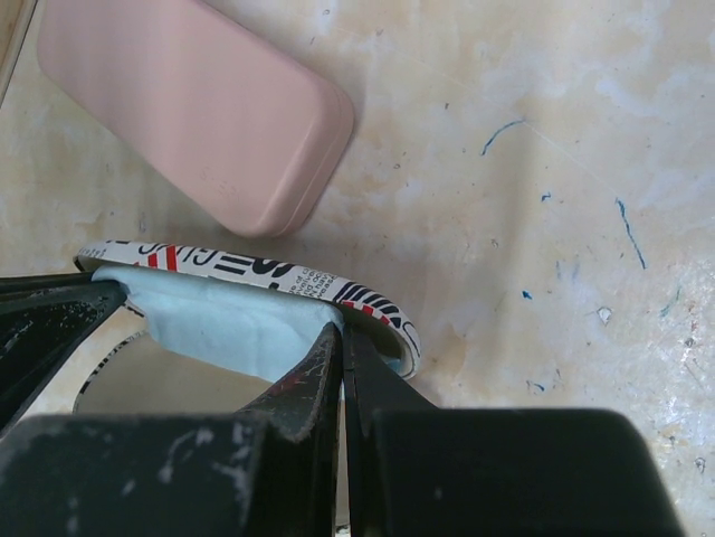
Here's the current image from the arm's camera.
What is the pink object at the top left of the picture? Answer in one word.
Case
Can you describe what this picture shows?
A black gripper is at a light blue cloth in an open case with printed lettering, next to a closed pink case on a worn, pale surface with blue marks.
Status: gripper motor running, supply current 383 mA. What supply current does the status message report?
383 mA
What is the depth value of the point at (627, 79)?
The point at (627, 79) sits about 139 millimeters away.
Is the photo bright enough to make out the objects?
Yes, it's well lit
